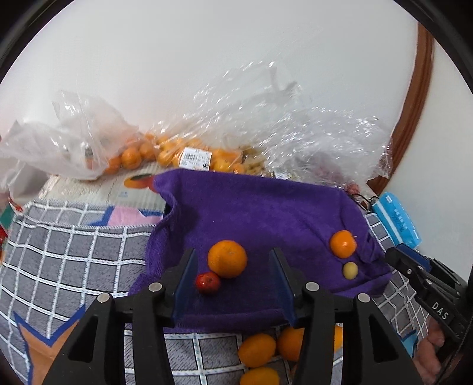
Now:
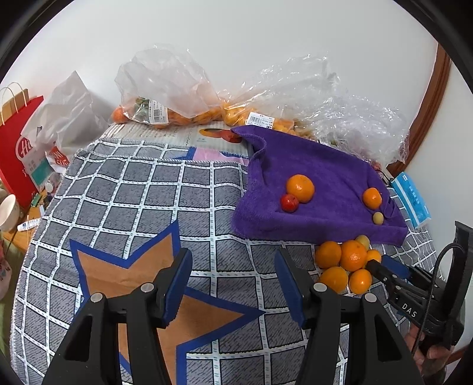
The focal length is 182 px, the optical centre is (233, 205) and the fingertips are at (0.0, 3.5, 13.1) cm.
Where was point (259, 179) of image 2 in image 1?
[161, 259]
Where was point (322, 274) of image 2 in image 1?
[246, 374]
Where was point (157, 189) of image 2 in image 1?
[70, 266]
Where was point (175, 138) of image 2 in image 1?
[98, 194]
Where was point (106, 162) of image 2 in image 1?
[34, 230]
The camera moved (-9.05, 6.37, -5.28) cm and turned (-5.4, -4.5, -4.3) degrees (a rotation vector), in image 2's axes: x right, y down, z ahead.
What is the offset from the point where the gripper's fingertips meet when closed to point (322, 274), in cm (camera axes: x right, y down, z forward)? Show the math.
Same point in image 1: (246, 374)
Lens distortion: too large to triangulate
Depth by eye ≈ 17.1 cm
Right of the camera ≈ 9.7 cm
Down from the camera ≈ 7.4 cm
Offset = (right, down, depth) - fingertips = (9.7, 7.4, 17.1) - (0.0, 3.5, 13.1) = (9.7, 3.9, 4.0) cm
Between the fingers? no
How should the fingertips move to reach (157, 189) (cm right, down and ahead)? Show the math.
Same point in image 1: (70, 266)
Lens distortion: too large to triangulate
Depth by eye ≈ 21.5 cm
Right of the camera ≈ -9.6 cm
Down from the camera ≈ -2.0 cm
Offset = (right, down, depth) - fingertips = (-9.6, -2.0, 21.5) - (0.0, 3.5, 13.1) = (-9.6, -5.5, 8.4) cm
Between the fingers? no
